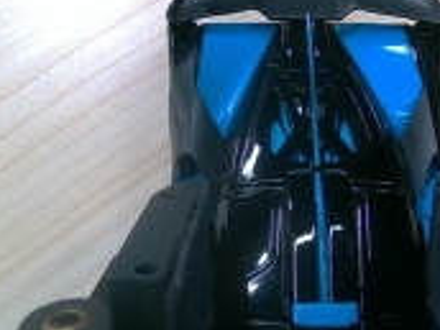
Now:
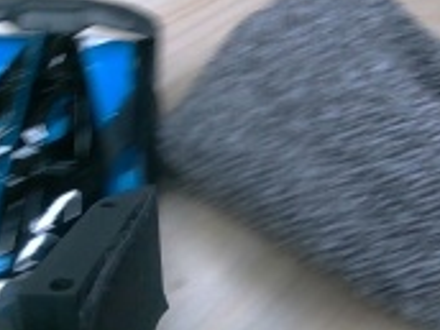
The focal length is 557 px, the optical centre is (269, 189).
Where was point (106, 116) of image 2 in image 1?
[394, 117]
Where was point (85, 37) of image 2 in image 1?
[350, 23]
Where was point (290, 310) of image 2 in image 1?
out of view
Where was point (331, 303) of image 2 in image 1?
out of view
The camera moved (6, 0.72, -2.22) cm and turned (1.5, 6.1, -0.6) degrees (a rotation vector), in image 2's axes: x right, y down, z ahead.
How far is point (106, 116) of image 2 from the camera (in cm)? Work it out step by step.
In image 1: (394, 117)
Lens distortion: small
Corrected for the turn = (394, 117) rotated by (-1.5, -6.1, 0.6) degrees = (333, 134)
Shift in x = 333 - 106 = 227 px
Pixels from centre = 333 - 269 = 64 px
Depth = (focal length * move right - pixels from centre * move ahead) / shift = (557 * 6 - 64 * (-2.22)) / 227 = (3342 - (-142.08)) / 227 = 3484.08 / 227 = 15.3 cm
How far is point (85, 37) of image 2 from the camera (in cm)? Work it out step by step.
In image 1: (350, 23)
Lens distortion: small
Corrected for the turn = (350, 23) rotated by (-1.5, -6.1, 0.6) degrees = (291, 41)
Shift in x = 291 - 85 = 206 px
Pixels from centre = 291 - 269 = 22 px
Depth = (focal length * move right - pixels from centre * move ahead) / shift = (557 * 6 - 22 * (-2.22)) / 206 = (3342 - (-48.84)) / 206 = 3390.84 / 206 = 16.5 cm
